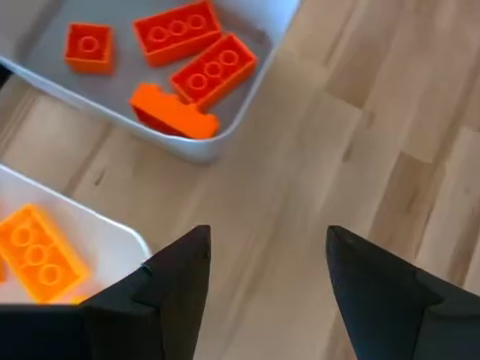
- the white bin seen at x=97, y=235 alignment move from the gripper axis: 4.7 in to the left, 2.5 in down
